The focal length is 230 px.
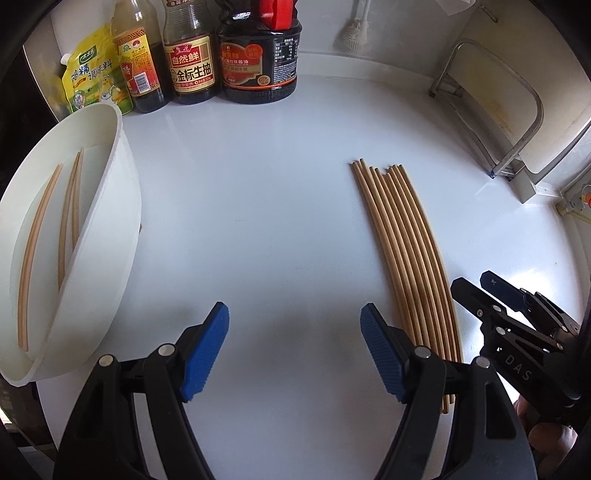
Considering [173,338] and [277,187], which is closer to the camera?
[173,338]

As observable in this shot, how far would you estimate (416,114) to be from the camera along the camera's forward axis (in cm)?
27.3

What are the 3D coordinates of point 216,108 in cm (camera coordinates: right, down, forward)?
(-10.0, -17.8, 23.7)

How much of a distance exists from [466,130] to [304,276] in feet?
1.330

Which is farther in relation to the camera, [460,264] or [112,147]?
[460,264]

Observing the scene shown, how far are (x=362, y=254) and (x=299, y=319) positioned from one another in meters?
0.071

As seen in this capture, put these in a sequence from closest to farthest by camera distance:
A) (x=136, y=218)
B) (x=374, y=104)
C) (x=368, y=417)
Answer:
(x=368, y=417), (x=136, y=218), (x=374, y=104)

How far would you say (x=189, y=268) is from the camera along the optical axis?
0.160m

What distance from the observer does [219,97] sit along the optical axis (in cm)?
24.8

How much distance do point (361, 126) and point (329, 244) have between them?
16.7 cm

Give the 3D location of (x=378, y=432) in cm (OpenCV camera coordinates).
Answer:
(6.3, 14.2, 12.1)

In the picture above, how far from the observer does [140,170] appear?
194 mm

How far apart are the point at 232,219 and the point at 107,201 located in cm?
10.1

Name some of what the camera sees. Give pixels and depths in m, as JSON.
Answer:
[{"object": "tray", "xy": [111, 229], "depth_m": 0.106}]

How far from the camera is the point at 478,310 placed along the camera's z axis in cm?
11.4

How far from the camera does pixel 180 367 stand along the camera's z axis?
0.067 metres

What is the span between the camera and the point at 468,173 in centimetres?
23.5

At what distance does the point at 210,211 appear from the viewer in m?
0.180
